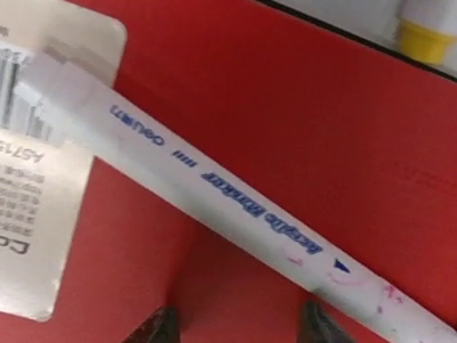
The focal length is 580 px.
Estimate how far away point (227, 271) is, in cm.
14.0
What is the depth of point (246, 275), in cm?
14.1
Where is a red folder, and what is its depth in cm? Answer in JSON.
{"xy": [439, 181], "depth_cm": 12.9}
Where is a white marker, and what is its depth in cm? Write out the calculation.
Pixel: (91, 114)
Endpoints: (224, 237), (256, 191)
Size in pixels = sqrt((256 - 224)^2 + (237 - 191)^2) = 56 px
Actual size: about 1.2 cm
Distance from the camera = focal length * actual size / size in pixels = 580 * 1.2 / 56 = 12.4 cm
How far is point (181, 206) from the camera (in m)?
0.125
